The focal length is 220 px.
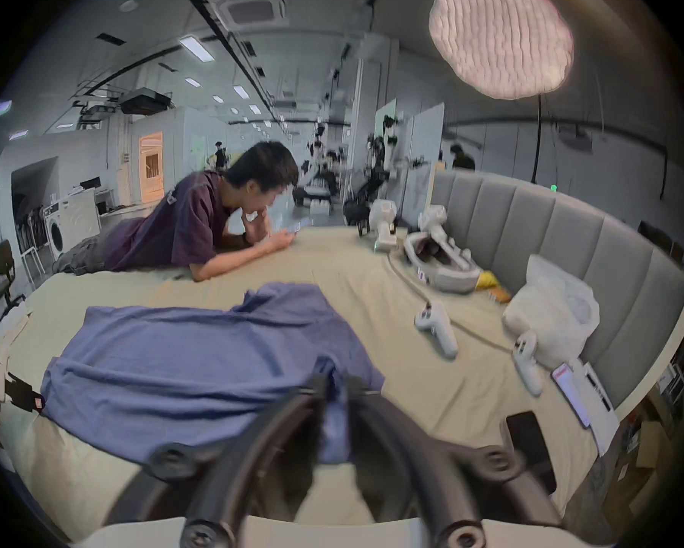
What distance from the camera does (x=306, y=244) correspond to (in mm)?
783

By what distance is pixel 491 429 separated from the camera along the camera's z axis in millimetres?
212

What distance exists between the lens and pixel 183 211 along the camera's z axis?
457 millimetres

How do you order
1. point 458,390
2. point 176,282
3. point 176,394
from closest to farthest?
point 176,394 → point 458,390 → point 176,282

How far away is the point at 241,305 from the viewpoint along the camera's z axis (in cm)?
38.3

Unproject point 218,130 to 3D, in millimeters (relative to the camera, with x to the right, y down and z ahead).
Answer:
(-4031, -4804, 5368)

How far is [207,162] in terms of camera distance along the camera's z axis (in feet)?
17.843

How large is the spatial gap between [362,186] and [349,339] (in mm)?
2556

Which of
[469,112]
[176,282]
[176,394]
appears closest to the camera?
[176,394]

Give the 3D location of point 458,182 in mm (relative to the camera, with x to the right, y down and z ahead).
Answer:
(492, -390, 777)

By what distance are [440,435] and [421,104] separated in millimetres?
8068

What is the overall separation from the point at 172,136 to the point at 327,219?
19.382 feet

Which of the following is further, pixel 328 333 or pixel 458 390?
pixel 328 333

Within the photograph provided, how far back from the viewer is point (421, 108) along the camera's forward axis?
5.396 m

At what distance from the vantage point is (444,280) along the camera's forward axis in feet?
1.753

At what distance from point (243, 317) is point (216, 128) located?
797.4 centimetres

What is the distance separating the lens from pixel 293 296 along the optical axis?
437mm

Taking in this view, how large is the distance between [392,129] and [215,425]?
2942 millimetres

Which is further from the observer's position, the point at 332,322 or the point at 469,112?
the point at 469,112

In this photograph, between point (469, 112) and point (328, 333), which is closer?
point (328, 333)

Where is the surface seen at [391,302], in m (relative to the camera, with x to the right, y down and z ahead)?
(0.116, 0.065, 0.492)

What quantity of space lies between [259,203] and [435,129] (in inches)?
100.37

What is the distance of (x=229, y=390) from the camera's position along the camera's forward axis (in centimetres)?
23.3
